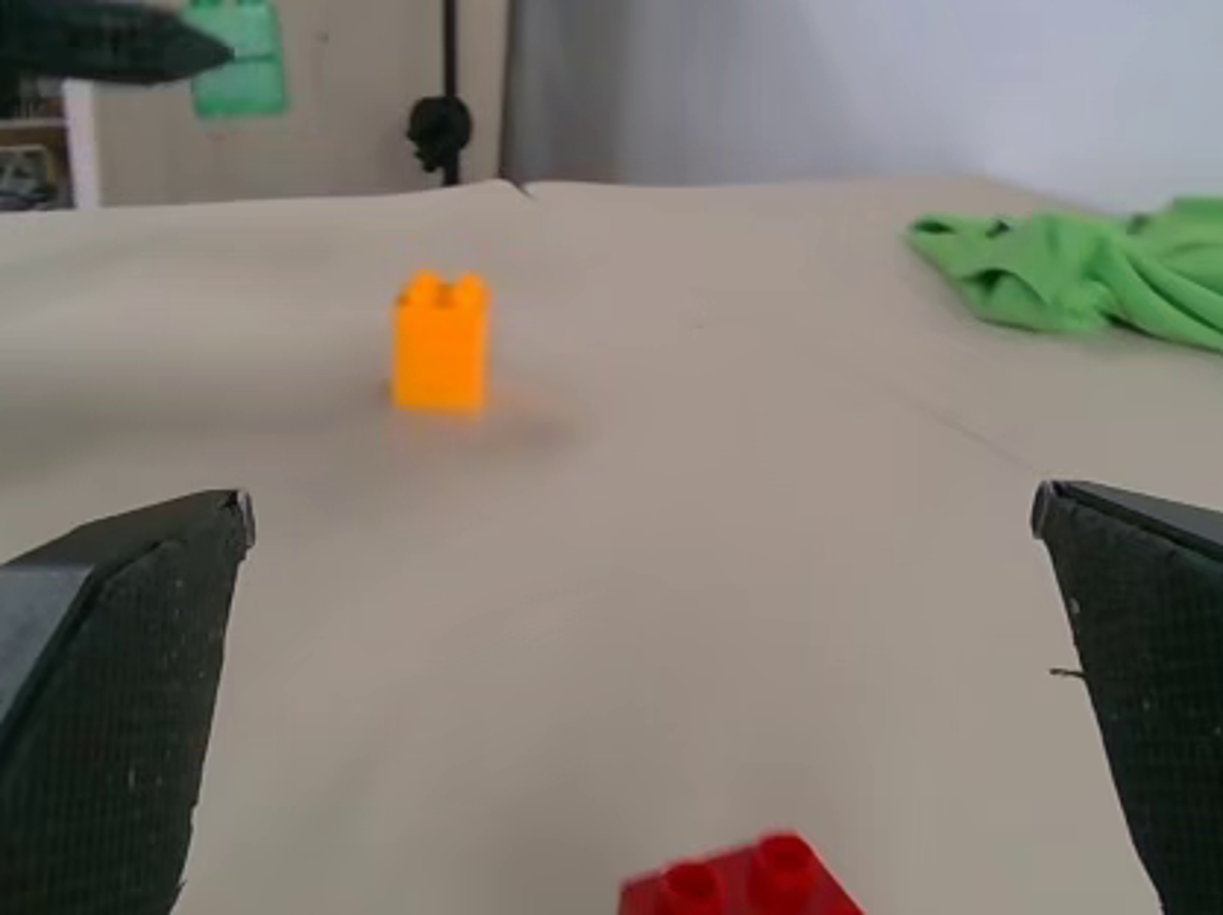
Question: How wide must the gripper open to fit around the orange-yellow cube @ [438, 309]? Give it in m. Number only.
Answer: 0.033

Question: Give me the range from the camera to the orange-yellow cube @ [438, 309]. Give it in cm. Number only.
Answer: 41.2

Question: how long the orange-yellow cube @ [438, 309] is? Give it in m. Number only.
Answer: 0.049

